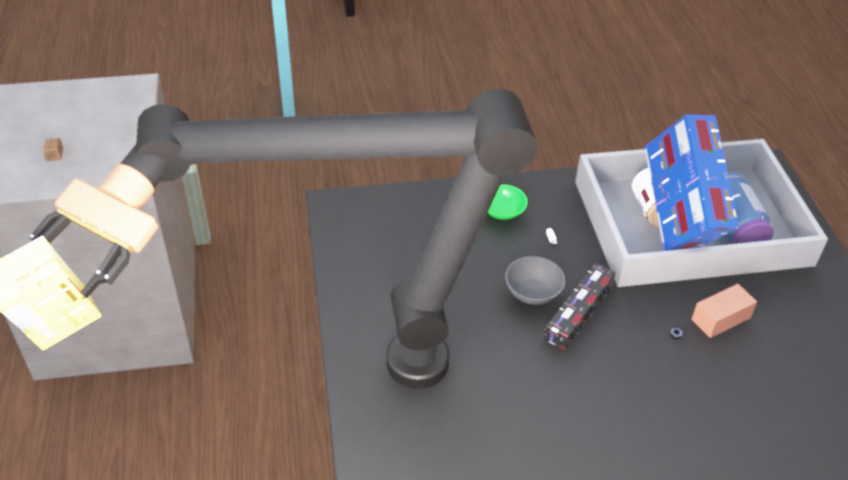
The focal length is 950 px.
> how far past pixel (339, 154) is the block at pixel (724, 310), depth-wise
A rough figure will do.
1 ft
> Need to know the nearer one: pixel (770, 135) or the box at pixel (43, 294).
The box at pixel (43, 294)
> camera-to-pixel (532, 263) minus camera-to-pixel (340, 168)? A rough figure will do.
-5 ft
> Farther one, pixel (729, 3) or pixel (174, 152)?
Pixel (729, 3)
